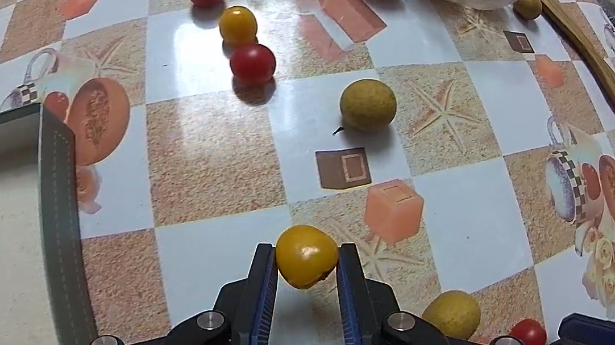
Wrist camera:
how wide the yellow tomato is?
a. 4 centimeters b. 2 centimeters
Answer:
b. 2 centimeters
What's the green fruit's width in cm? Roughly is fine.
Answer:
3 centimeters
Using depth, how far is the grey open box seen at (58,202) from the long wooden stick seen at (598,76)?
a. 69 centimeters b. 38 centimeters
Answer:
b. 38 centimeters
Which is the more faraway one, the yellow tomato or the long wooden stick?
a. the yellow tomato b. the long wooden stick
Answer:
b. the long wooden stick
